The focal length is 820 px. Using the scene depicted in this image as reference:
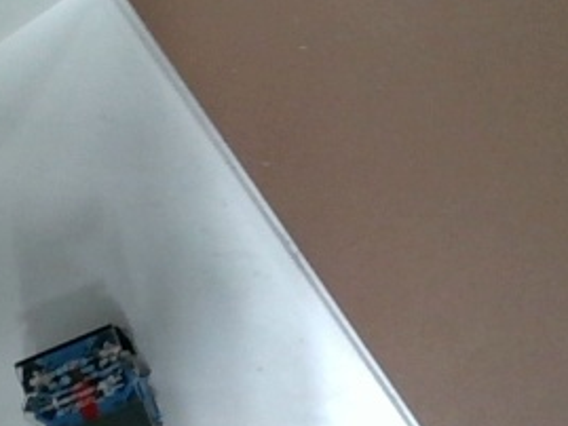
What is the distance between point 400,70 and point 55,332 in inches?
9.35

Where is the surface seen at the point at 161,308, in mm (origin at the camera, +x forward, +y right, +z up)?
(274, -42, -33)

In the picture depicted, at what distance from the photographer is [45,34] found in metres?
0.288

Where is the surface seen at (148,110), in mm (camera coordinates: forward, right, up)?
(286, -48, 36)

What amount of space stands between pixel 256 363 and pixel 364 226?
0.161 m

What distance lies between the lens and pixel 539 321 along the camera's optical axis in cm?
41.5

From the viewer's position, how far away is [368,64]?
431 millimetres

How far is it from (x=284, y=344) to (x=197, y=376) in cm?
3.1

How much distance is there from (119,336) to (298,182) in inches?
7.33

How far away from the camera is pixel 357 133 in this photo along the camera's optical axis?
1.398 feet

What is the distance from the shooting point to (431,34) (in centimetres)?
43.4

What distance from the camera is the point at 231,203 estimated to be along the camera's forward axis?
0.281 m

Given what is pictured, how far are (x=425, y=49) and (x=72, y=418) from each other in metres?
0.277

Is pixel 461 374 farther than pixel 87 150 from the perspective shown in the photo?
Yes

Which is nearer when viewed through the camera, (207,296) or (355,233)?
(207,296)

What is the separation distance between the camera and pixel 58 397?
0.242 metres

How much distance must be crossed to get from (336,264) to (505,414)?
110 millimetres

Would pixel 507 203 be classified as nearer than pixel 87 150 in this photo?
No

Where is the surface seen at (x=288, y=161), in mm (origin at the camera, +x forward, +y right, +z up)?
(424, 1, 26)

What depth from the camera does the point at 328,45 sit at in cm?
43.2

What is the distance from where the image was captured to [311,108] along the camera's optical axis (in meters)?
0.427
